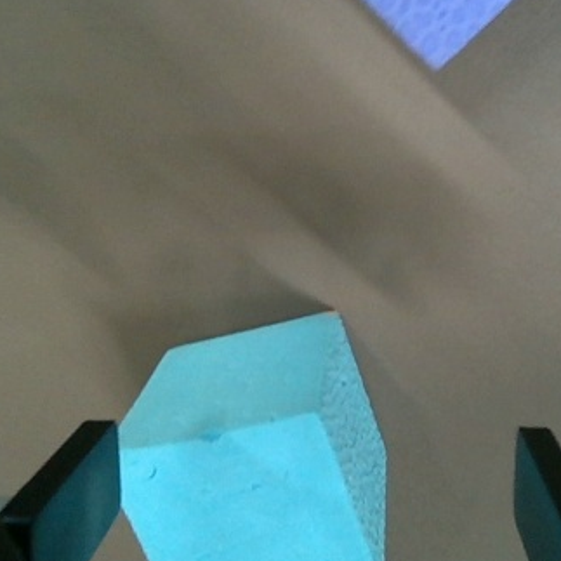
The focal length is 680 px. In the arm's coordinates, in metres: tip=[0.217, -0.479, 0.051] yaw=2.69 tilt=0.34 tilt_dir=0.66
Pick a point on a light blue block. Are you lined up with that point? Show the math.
Light blue block: at (254, 476)
Where the gripper would land: (320, 456)
Gap right in the picture ~ -0.017 m
Gap up in the picture ~ -0.006 m
Picture right, in the arm's axes = (cos(yaw), sin(yaw)) = (cos(2.69), sin(2.69)) = (-0.900, 0.436)
Picture up, in the arm's axes = (-sin(yaw), cos(yaw)) = (-0.436, -0.900)
Move = gap right * picture right + gap up * picture up = -0.017 * (-0.900, 0.436) + (-0.006) * (-0.436, -0.900) = (0.018, -0.002) m
Target = tip + move = (0.217, -0.479) + (0.018, -0.002) = (0.235, -0.481) m
Length of the move = sqrt(0.018**2 + (-0.002)**2) = 0.018 m
Lined up (within 0.02 m)? 0.018 < 0.02, so yes
